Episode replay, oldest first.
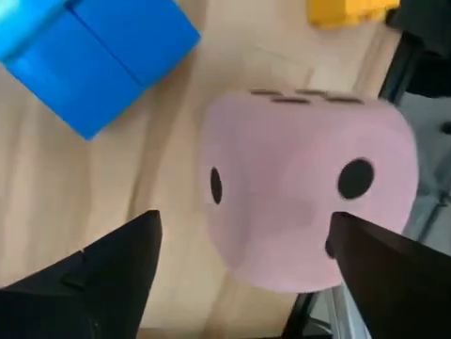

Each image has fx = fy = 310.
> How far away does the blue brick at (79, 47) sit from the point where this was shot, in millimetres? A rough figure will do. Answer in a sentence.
It's about 115 mm away.
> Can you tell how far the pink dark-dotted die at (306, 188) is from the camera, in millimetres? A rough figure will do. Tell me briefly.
117 mm, roughly.
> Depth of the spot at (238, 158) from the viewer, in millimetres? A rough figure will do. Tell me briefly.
Looks like 125 mm.
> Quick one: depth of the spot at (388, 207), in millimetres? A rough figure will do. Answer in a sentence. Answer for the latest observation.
I'd estimate 128 mm.
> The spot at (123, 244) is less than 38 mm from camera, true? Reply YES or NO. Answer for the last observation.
NO.
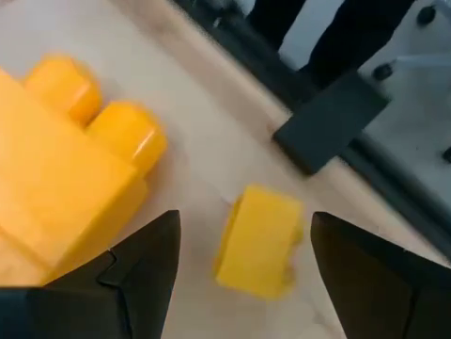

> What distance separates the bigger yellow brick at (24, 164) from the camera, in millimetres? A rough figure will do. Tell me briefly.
Roughly 97 mm from the viewpoint.
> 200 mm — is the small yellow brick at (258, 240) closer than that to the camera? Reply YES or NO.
YES.
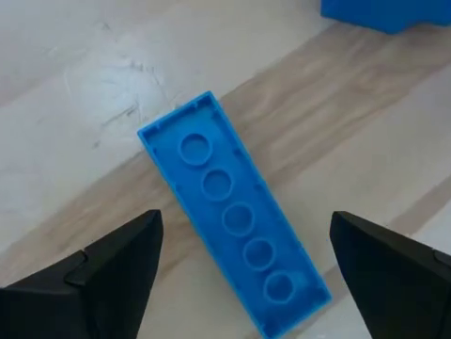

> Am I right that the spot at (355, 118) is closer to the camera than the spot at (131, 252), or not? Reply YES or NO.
NO.
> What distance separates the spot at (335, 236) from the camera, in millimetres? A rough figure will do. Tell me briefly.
Looks like 105 mm.
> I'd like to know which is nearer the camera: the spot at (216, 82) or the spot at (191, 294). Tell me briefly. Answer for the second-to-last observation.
the spot at (191, 294)
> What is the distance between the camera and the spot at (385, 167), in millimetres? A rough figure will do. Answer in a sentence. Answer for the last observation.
The spot at (385, 167) sits about 142 mm away.
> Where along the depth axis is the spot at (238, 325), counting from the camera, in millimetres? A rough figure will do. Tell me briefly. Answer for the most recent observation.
Estimated at 132 mm.
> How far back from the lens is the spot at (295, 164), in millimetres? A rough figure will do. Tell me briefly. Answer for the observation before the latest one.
Roughly 137 mm from the viewpoint.
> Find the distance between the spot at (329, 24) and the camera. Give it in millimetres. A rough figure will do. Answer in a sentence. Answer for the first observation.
That's 164 mm.
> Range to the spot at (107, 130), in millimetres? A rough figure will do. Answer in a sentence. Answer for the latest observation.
The camera is 124 mm from the spot at (107, 130).
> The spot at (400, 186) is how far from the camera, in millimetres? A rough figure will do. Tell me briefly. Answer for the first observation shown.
Close to 126 mm.
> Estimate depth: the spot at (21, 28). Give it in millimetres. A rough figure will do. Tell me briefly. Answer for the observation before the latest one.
Roughly 143 mm.
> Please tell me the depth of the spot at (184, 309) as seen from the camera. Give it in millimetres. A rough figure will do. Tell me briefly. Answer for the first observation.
Somewhere near 213 mm.
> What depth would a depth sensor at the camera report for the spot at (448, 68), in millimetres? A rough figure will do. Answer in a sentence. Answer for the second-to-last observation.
I'd say 1205 mm.
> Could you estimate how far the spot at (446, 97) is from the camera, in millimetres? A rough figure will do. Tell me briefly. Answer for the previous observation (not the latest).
Around 1162 mm.
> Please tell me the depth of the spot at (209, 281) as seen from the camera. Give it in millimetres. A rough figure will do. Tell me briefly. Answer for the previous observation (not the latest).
119 mm.
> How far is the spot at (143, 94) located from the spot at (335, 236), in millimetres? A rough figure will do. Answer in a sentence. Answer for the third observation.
I get 93 mm.
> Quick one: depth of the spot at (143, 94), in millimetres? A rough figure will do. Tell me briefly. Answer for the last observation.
127 mm from the camera.
